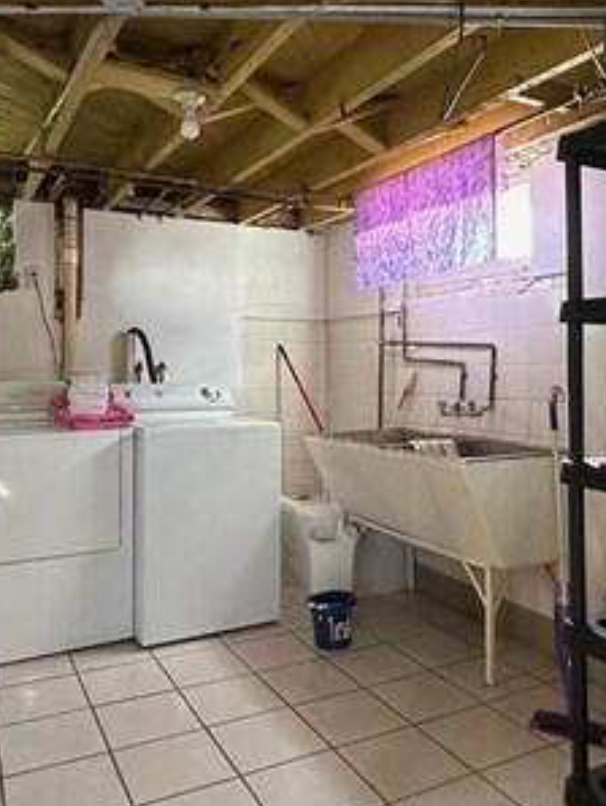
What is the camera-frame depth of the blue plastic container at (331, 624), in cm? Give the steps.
Edges: (331, 590), (331, 651)
Real span across the line of sight: about 26.3 cm
Apparent span = 651 - 590 = 61 px
Focal length: about 680 px
Depth = focal length * real span / apparent span = 680 * 26.3 / 61 = 293.2 cm
